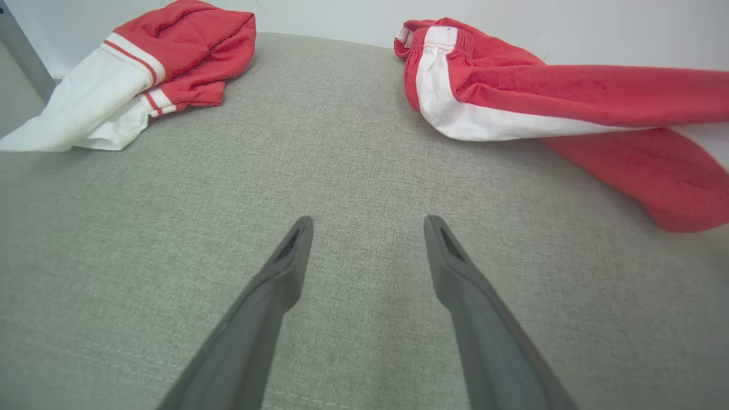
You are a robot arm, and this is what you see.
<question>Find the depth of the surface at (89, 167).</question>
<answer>194mm.</answer>
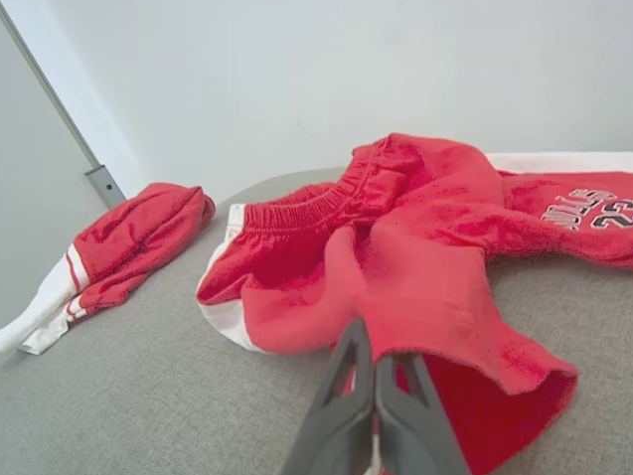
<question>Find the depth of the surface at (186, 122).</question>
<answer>1019mm.</answer>
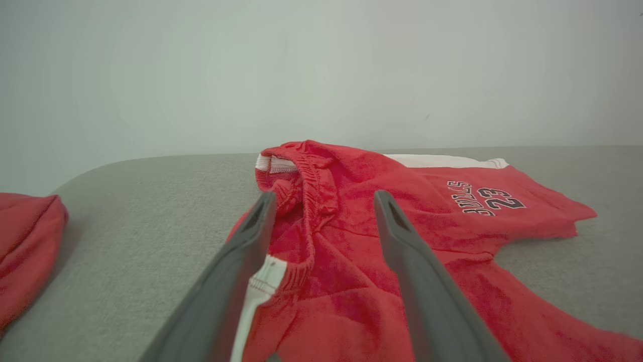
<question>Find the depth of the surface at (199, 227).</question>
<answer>221mm.</answer>
